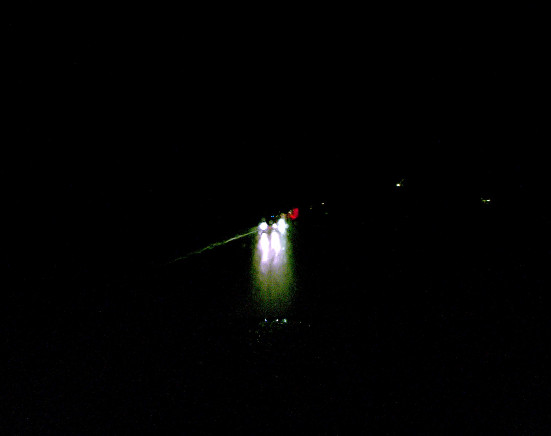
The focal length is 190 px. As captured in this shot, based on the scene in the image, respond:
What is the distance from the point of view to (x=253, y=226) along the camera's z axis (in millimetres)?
34889

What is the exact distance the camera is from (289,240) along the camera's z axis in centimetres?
1490

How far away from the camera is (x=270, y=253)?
9425 mm

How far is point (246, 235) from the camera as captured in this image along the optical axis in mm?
20614

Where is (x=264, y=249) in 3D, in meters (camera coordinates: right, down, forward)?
(-0.70, 1.65, 10.82)

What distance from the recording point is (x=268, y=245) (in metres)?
12.7

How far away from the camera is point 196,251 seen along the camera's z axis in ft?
35.3

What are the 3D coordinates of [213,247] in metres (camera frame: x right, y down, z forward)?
(-3.93, 1.68, 12.10)

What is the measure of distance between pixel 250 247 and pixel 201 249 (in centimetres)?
289

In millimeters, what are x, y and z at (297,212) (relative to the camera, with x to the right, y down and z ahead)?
(8560, -3148, 79873)

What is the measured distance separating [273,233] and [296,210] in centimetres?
5799

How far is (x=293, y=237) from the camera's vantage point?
16365 millimetres

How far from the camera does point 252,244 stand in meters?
13.2

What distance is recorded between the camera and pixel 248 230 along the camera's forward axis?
26710 mm

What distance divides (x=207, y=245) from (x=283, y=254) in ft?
22.3
